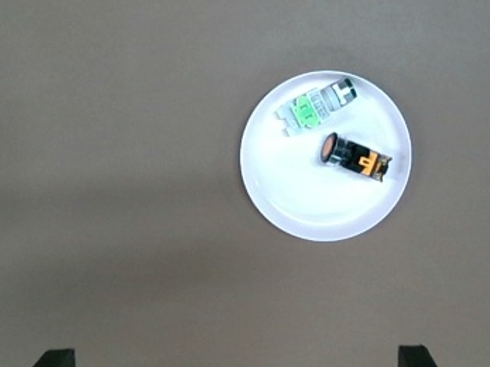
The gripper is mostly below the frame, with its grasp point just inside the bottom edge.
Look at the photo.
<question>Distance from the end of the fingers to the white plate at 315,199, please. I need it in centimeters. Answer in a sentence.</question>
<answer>The white plate at 315,199 is 44.7 centimetres away.</answer>
